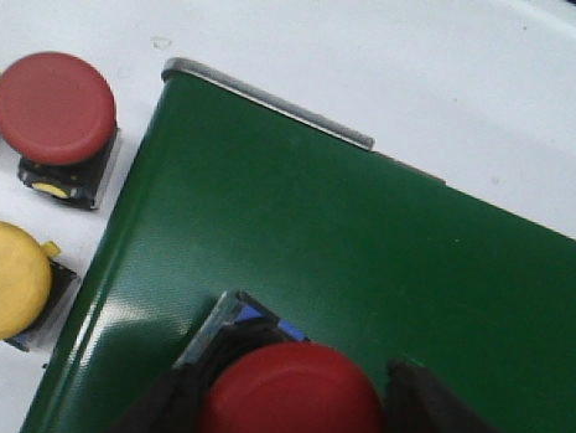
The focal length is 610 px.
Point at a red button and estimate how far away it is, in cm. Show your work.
Position in the image: (53, 106)
Endpoints: (53, 52), (53, 164)
Size in pixels = 164 − 52 = 112 px
Real size ≈ 3.7 cm
Distance = focal length × real size ÷ size in pixels = 610 × 3.7 ÷ 112 = 20.2 cm
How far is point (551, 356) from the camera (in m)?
0.24
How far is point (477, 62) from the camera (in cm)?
32.7
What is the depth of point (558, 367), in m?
0.24
